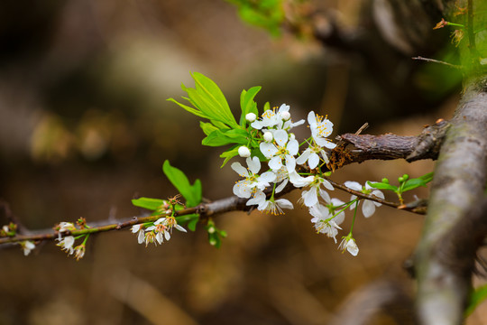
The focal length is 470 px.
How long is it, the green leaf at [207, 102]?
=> 3.6 cm
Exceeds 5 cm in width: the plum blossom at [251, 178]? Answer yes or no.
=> no
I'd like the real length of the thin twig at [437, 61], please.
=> 2.5 cm
